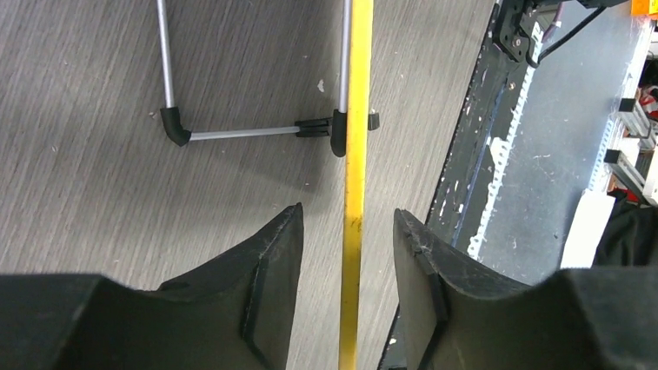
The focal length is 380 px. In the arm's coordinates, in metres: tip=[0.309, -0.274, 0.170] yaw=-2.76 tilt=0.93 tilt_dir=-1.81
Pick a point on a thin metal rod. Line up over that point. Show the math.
Thin metal rod: at (164, 57)
Going straight down, the gripper lands at: (216, 166)
Offset right in the picture ≈ -0.031 m
Offset up in the picture ≈ 0.073 m
Picture right, in the arm's axes = (cos(yaw), sin(yaw)) = (cos(-2.76), sin(-2.76)) = (-0.928, -0.372)
Picture up, in the arm's axes = (-sin(yaw), cos(yaw)) = (0.372, -0.928)
Move = offset right × picture right + offset up × picture up = -0.031 × (-0.928, -0.372) + 0.073 × (0.372, -0.928) = (0.056, -0.056) m
Target = tip + move = (0.309, -0.274) + (0.056, -0.056) = (0.365, -0.330) m
Distance to move = √(0.056² + (-0.056)²) = 0.079 m
Lined up before moving (within 0.02 m)? 0.079 ≥ 0.02, so no
